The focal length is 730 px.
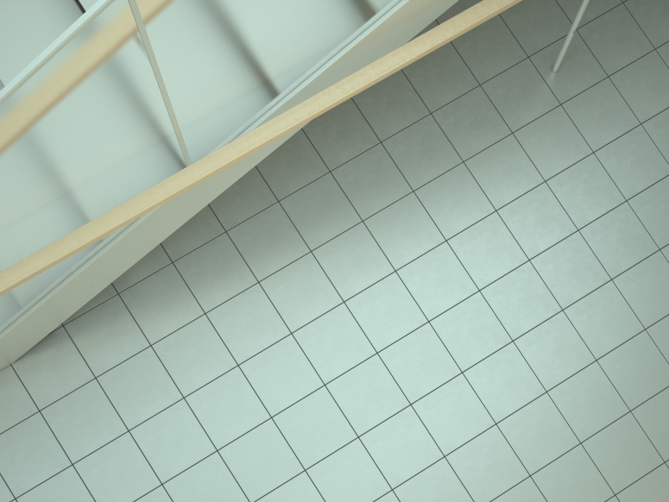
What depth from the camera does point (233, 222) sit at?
4144 millimetres

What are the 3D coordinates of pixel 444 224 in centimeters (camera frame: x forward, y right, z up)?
(416, 59, 13)

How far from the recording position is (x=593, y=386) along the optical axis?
3.79 m

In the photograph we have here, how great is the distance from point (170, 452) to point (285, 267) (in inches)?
44.7

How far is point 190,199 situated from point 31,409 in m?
1.33

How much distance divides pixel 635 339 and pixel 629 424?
1.53 ft

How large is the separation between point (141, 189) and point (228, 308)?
0.82m

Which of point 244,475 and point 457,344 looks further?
point 457,344

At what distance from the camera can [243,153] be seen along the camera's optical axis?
332 cm

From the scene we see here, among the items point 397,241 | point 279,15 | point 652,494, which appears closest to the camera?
point 279,15

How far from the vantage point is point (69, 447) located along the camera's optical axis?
144 inches

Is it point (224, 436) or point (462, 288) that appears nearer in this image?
point (224, 436)

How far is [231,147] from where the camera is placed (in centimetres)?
333

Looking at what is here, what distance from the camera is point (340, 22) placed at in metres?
3.30

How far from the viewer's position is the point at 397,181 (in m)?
4.25

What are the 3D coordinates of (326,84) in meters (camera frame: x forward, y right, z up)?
(3.54, -0.03, 0.67)

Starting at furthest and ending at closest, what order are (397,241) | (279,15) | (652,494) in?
(397,241) > (652,494) > (279,15)

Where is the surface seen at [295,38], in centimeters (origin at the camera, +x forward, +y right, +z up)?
(321, -14, 76)

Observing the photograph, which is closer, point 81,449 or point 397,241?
point 81,449

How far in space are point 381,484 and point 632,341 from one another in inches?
60.9

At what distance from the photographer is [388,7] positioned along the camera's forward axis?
3409mm

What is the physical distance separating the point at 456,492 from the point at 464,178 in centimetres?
170

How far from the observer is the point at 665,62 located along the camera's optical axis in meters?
4.56
